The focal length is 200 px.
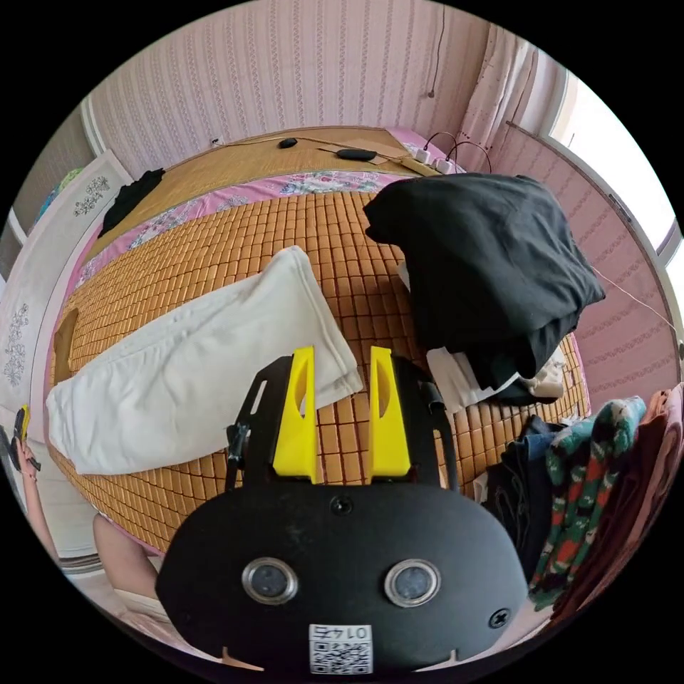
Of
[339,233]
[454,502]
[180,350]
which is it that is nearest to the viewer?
[454,502]

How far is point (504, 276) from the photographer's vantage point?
0.446 ft

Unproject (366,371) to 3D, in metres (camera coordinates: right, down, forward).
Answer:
(0.030, 0.030, 0.266)

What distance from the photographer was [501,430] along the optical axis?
0.23 metres

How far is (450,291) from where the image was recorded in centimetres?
16.4

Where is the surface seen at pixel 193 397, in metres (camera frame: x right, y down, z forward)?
(-0.217, 0.070, 0.235)

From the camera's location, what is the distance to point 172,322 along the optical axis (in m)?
0.28

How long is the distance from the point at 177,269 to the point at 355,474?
52.6 cm

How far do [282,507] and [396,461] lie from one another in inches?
1.54

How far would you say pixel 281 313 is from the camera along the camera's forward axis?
28.1cm

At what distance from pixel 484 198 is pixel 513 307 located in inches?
5.10

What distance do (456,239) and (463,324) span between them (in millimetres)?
80

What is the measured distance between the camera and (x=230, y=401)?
0.24 metres

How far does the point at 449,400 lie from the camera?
223 millimetres

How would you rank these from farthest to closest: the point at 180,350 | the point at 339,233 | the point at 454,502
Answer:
the point at 339,233 → the point at 180,350 → the point at 454,502

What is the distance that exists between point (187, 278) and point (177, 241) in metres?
0.18

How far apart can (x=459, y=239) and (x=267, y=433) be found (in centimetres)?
20.7

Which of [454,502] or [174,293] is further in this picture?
[174,293]

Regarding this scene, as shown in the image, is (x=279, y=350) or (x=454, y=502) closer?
(x=454, y=502)

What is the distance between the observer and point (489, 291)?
138 mm

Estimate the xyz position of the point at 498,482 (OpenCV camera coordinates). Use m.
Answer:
(0.195, 0.167, 0.171)

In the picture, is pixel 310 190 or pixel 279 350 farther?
pixel 310 190

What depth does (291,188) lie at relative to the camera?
0.44 metres
